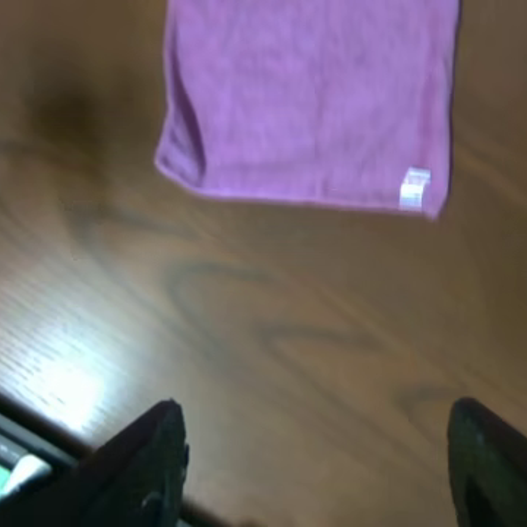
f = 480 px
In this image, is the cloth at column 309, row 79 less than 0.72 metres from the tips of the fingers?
yes

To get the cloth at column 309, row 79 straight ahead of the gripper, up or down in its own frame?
Move up.

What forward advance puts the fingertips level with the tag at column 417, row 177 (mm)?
The tag at column 417, row 177: 365 millimetres.

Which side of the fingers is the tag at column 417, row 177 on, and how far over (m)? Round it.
Roughly 0.10 metres right for the tag at column 417, row 177.

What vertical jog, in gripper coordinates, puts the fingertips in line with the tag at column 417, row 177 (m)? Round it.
Shift 0.04 metres down.

